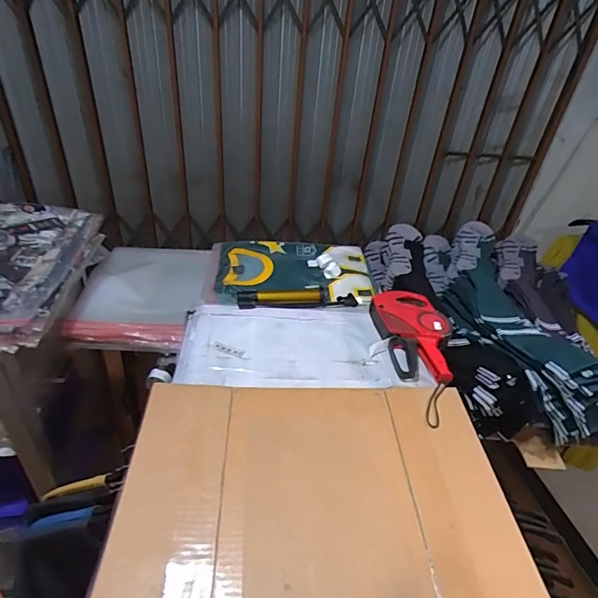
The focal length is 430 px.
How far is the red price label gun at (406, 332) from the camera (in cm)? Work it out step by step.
Opposite edges: (396, 290), (439, 384)
Physical span ≈ 20.1 cm
Span in pixels = sqrt((439 - 396)^2 + (384 - 290)^2) = 103 px
Depth = focal length * physical span / span in pixels = 430 * 20.1 / 103 = 83.9 cm
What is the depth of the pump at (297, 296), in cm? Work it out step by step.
Opposite edges: (236, 300), (354, 297)
Physical span ≈ 25.2 cm
Span in pixels = sqrt((354 - 236)^2 + (300 - 297)^2) = 118 px
Depth = focal length * physical span / span in pixels = 430 * 25.2 / 118 = 91.8 cm
